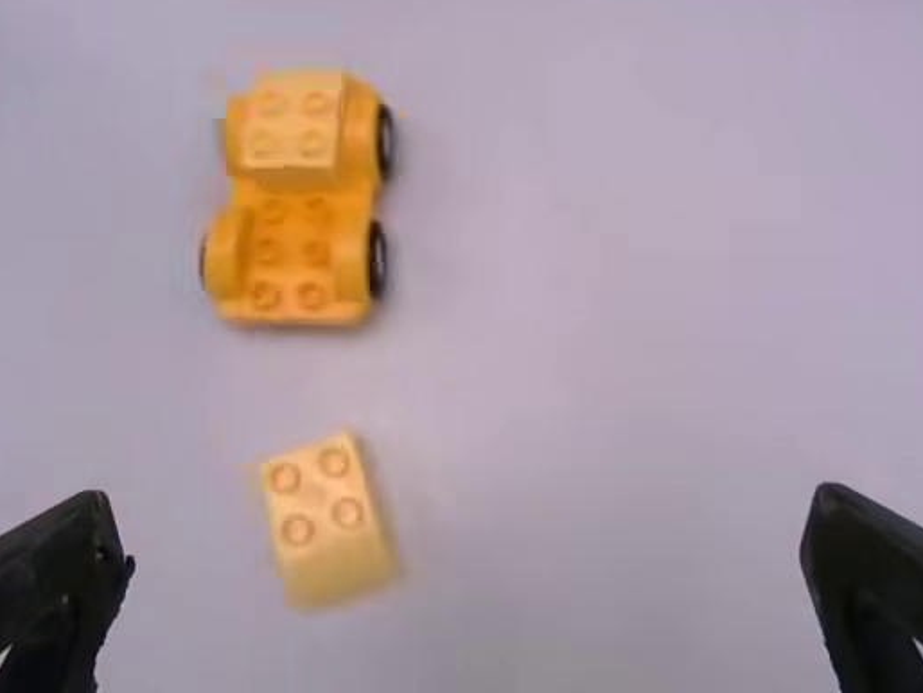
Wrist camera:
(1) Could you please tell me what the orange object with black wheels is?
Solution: It is a toy vehicle with studs on top.
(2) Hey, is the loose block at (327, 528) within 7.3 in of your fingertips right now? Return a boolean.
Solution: true
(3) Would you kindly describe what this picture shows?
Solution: An orange toy vehicle with a pale yellow block on it and another similar block sit on a plain greyish-lilac surface, with dark gripper fingers at the lower edges.
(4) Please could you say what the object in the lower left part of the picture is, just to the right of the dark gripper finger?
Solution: A pale yellow toy block
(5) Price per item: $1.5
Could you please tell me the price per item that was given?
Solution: $1.5 per item
